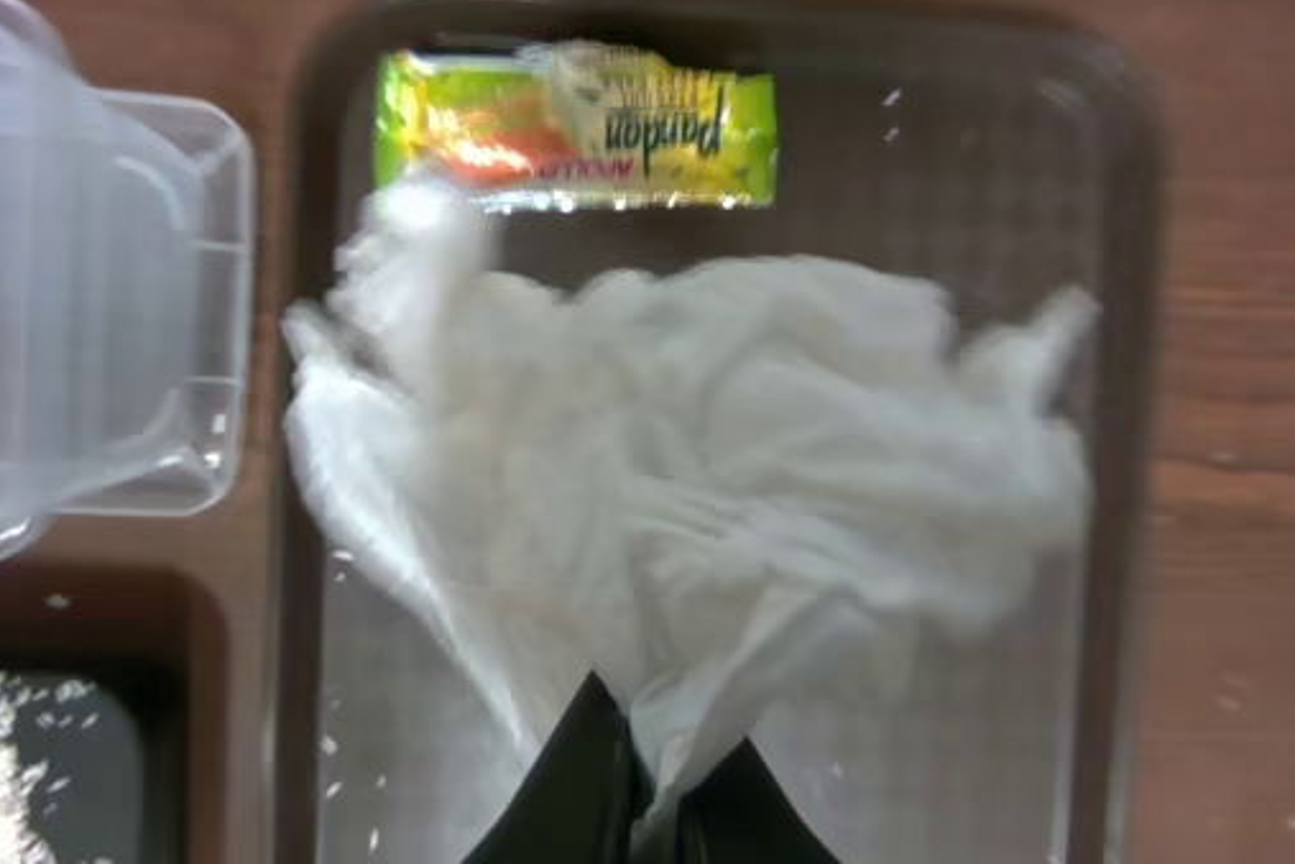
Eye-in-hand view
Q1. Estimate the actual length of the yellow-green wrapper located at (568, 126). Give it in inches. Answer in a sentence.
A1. The estimated length of the yellow-green wrapper located at (568, 126) is 5 inches.

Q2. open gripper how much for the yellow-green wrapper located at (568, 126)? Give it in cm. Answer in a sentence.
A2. The yellow-green wrapper located at (568, 126) is approximately 5 centimeters in width.

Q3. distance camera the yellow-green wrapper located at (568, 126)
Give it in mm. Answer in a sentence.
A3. The distance from the camera to the yellow-green wrapper located at (568, 126) is 270 millimeters.

